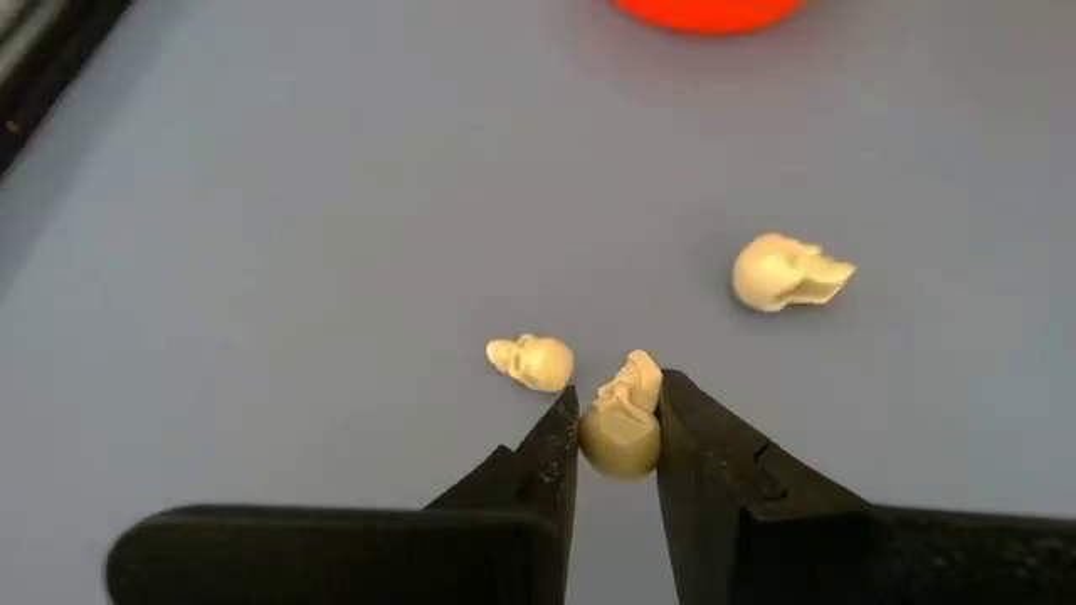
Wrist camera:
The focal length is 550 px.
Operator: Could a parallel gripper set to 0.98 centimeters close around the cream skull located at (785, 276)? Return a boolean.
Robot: False
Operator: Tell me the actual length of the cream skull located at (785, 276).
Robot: Approximately 3.3 centimeters
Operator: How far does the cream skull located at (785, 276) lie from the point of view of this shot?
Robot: Approximately 15.3 centimeters
